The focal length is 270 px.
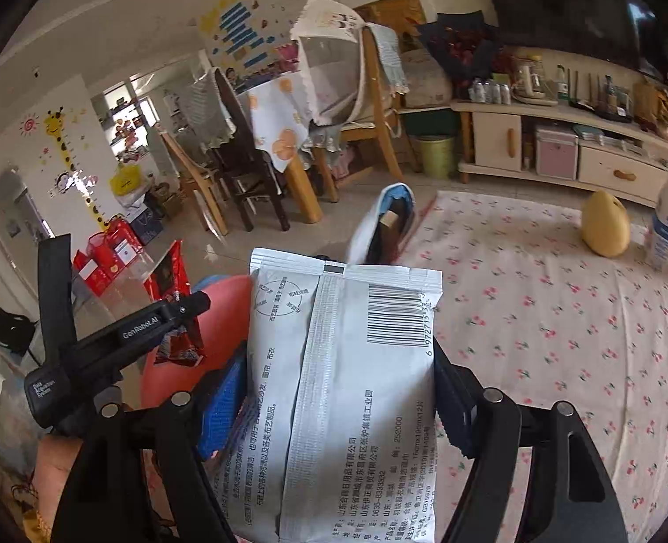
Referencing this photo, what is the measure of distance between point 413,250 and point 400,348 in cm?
26.5

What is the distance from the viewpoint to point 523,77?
73.2 centimetres

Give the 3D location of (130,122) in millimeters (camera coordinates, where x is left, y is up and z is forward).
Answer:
(2902, 2114, 2594)

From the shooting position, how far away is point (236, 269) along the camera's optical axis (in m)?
1.379

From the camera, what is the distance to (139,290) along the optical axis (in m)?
1.700

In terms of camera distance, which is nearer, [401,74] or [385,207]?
[385,207]

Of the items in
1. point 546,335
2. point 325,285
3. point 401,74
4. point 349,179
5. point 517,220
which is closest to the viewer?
point 325,285

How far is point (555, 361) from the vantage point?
0.565ft

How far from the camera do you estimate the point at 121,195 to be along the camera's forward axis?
7.062 ft

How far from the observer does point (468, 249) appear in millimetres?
314

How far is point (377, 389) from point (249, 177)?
1.716 meters

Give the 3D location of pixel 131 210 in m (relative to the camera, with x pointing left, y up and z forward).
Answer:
(2.200, 0.656, 2.284)

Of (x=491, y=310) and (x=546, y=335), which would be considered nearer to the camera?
(x=546, y=335)

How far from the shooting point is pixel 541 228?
29.5cm

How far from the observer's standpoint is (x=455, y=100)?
102.2 cm

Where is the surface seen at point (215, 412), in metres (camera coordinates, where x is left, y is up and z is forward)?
(0.036, -0.042, 0.068)

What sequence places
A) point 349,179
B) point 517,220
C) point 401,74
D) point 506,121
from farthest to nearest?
point 349,179 → point 401,74 → point 506,121 → point 517,220

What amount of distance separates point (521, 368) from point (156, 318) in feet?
0.931

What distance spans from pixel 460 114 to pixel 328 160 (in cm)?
76.0

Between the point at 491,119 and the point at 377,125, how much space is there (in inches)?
21.35

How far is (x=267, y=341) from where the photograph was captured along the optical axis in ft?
0.317

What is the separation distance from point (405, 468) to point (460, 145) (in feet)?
4.873

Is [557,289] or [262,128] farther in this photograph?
[262,128]
